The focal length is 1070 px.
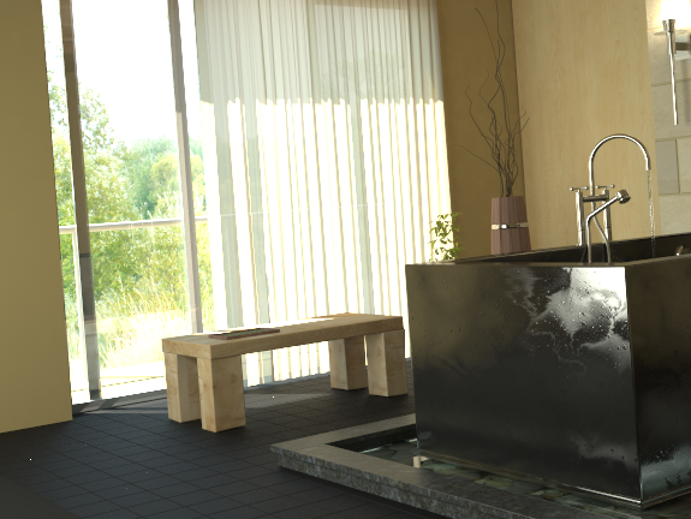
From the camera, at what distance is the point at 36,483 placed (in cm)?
418

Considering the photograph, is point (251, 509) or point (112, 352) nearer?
point (251, 509)

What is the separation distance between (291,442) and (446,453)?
2.10 feet

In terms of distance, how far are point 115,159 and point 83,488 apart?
89.0 inches

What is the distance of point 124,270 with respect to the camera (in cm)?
583

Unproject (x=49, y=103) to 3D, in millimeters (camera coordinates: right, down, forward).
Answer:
(-1553, -818, 5590)

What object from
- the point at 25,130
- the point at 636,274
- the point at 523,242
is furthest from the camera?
the point at 523,242

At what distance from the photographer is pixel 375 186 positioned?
6.52 meters

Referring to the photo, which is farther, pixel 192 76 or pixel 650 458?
pixel 192 76

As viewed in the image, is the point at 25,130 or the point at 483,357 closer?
the point at 483,357

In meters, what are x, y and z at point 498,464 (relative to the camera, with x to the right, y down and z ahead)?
(0.53, 0.70, 3.69)

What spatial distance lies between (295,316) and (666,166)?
2269mm

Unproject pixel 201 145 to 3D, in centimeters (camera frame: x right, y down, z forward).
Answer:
(-83, -65, 612)

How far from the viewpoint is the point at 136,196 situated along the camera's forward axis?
19.2 ft

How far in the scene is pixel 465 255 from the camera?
6991 mm

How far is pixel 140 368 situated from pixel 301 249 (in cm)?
114

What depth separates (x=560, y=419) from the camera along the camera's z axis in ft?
11.2

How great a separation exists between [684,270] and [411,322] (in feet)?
3.60

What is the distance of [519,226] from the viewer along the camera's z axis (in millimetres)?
6181

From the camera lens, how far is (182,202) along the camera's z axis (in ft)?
19.7

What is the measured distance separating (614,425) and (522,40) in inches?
175

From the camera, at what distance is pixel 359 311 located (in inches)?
254

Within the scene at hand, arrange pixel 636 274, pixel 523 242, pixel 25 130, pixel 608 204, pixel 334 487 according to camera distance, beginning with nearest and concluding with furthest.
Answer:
pixel 636 274 < pixel 334 487 < pixel 608 204 < pixel 25 130 < pixel 523 242
